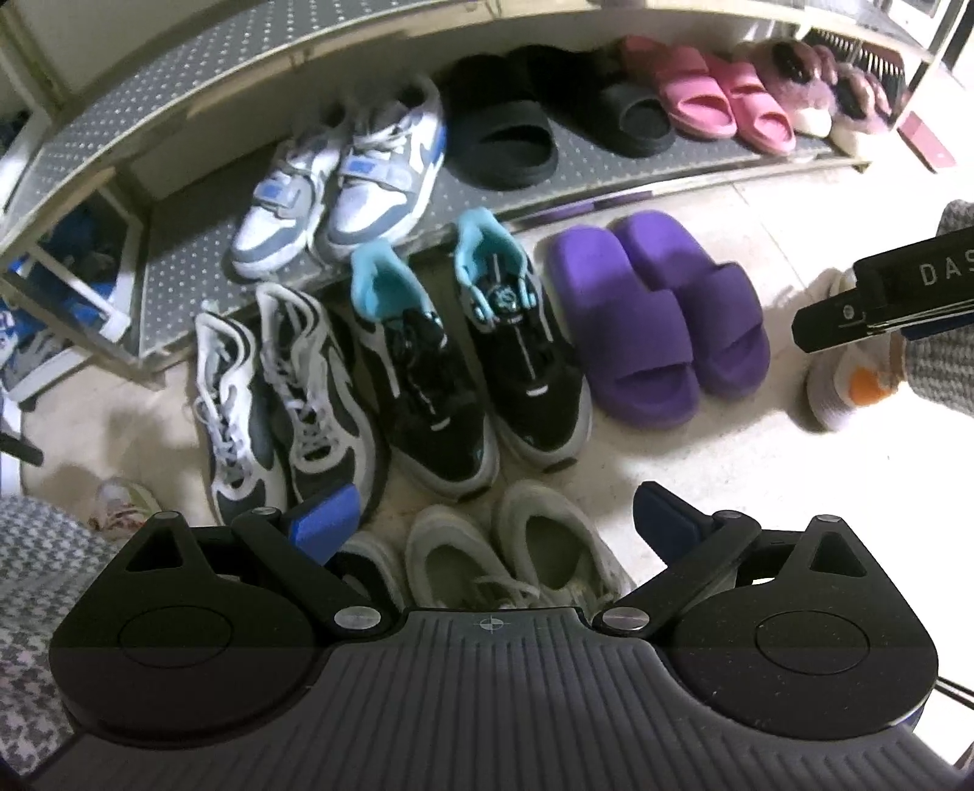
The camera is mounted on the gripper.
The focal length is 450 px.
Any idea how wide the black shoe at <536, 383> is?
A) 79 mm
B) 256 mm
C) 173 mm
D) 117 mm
A)
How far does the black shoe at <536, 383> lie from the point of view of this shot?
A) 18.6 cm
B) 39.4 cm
B)
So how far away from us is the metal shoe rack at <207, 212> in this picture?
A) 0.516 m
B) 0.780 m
A)
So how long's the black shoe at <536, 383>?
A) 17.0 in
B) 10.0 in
B)
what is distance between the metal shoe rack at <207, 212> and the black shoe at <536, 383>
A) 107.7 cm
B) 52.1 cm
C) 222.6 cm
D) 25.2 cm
B)
